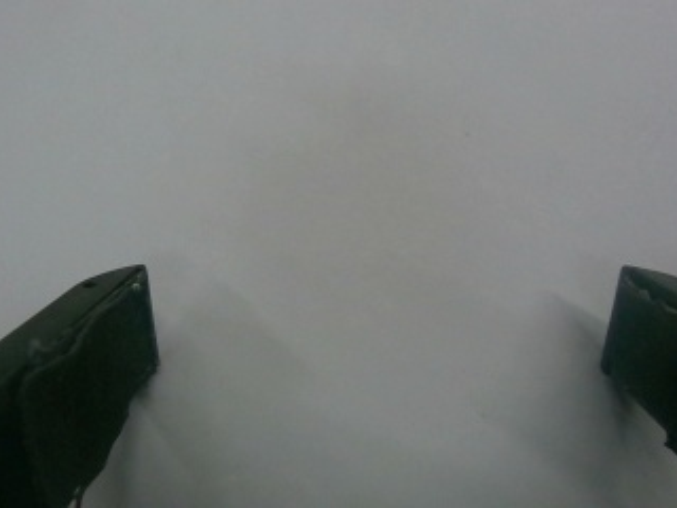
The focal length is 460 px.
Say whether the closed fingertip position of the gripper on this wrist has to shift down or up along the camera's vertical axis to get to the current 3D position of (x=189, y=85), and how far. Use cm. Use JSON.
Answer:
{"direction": "up", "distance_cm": 6.1}

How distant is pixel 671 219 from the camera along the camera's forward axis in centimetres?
12.6

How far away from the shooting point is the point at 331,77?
0.468ft

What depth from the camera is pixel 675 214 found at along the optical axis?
0.414 ft

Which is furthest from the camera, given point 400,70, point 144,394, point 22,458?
point 400,70

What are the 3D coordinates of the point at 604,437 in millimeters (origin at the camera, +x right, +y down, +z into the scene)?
(63, 43, 108)

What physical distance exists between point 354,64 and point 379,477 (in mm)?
117

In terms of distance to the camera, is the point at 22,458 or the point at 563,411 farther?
the point at 563,411

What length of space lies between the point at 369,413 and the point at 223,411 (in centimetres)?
3.5

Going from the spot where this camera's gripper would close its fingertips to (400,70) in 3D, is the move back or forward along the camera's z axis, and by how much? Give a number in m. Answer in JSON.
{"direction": "forward", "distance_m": 0.030}

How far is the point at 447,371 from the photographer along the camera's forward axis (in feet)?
0.370

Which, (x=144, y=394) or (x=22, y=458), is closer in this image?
(x=22, y=458)

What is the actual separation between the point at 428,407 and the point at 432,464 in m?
0.013

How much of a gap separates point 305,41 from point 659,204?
0.115 meters

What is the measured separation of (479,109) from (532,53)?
0.089 feet

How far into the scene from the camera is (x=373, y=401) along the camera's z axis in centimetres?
11.0

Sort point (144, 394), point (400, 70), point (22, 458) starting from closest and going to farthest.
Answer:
point (22, 458) → point (144, 394) → point (400, 70)

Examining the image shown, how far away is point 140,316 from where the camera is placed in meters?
0.087

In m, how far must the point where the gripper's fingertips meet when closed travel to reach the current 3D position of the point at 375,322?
0.010

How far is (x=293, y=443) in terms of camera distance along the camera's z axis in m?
0.106

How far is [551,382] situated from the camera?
0.368 feet

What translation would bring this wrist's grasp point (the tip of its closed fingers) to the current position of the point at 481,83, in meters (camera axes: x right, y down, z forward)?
(0.035, -0.061, 0.028)

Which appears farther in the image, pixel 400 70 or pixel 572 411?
pixel 400 70

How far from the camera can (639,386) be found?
8.1 centimetres

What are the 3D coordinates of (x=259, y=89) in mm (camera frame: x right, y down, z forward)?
(-25, -51, 142)

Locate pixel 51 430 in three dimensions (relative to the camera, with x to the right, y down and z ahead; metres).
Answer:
(-0.039, 0.024, 0.061)
